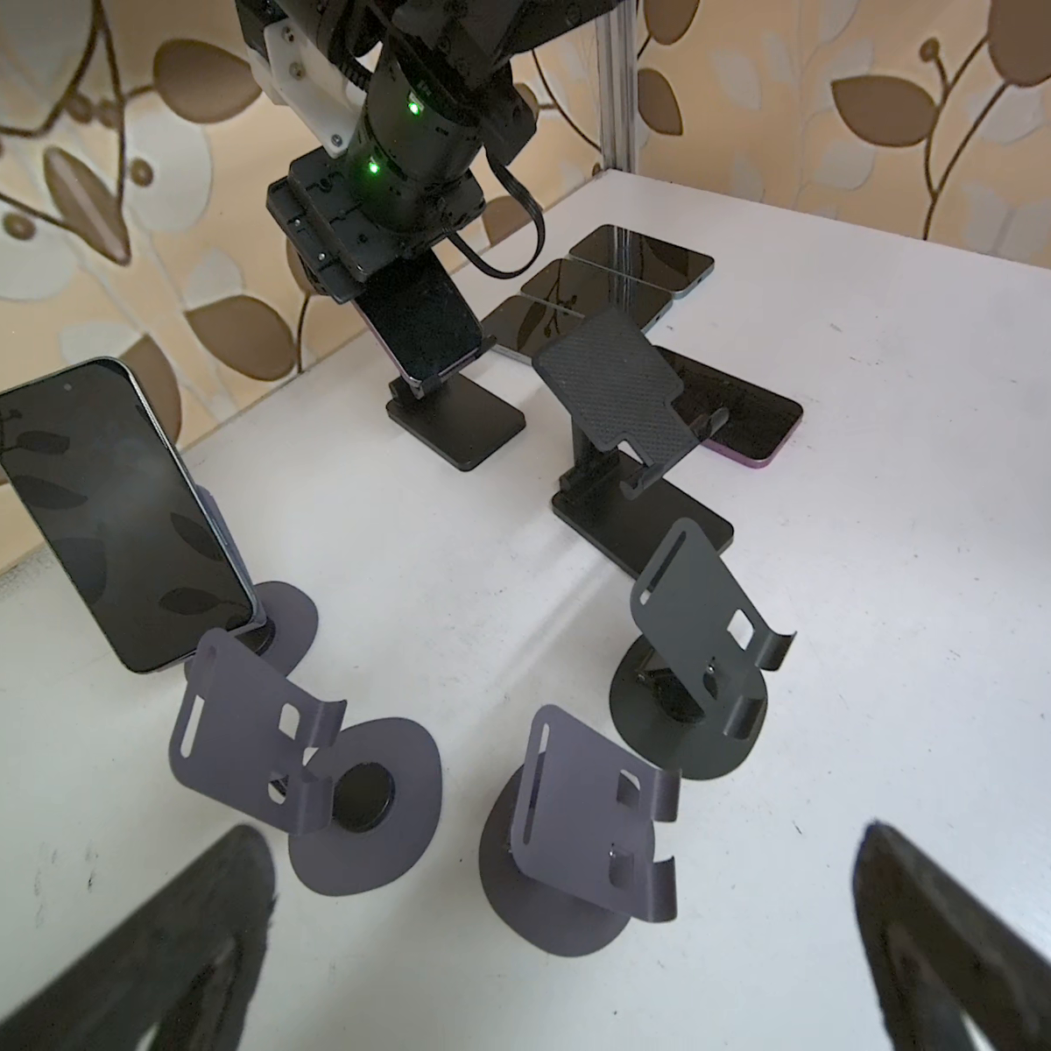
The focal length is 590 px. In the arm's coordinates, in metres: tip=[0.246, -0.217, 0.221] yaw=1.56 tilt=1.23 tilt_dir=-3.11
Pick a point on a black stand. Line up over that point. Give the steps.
Black stand: at (464, 421)
Where the gripper would land: (622, 1019)
Offset right in the picture ≈ -0.102 m
Offset up in the picture ≈ 0.365 m
Picture right, in the arm's axes = (cos(yaw), sin(yaw)) = (cos(1.56), sin(1.56)) = (0.011, 1.000)
Picture up, in the arm's axes = (-sin(yaw), cos(yaw)) = (-1.000, 0.011)
Move = offset right · picture right + offset up · picture up = -0.102 · (0.011, 1.000) + 0.365 · (-1.000, 0.011) = (-0.366, -0.098) m
Target = tip + move = (0.246, -0.217) + (-0.366, -0.098) = (-0.120, -0.315) m
Length of the move = √((-0.366)² + (-0.098)²) = 0.379 m
Lined up before moving (within 0.02 m)? 0.379 ≥ 0.02, so no
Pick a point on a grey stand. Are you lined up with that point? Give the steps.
Grey stand: at (569, 870)
Where the gripper would land: (622, 1019)
Offset right in the picture ≈ -0.013 m
Offset up in the picture ≈ 0.035 m
Picture right, in the arm's axes = (cos(yaw), sin(yaw)) = (cos(1.56), sin(1.56)) = (0.011, 1.000)
Picture up, in the arm's axes = (-sin(yaw), cos(yaw)) = (-1.000, 0.011)
Move = offset right · picture right + offset up · picture up = -0.013 · (0.011, 1.000) + 0.035 · (-1.000, 0.011) = (-0.035, -0.013) m
Target = tip + move = (0.246, -0.217) + (-0.035, -0.013) = (0.211, -0.230) m
Length of the move = √((-0.035)² + (-0.013)²) = 0.037 m
Lined up (within 0.02 m)? 0.037 ≥ 0.02, so no
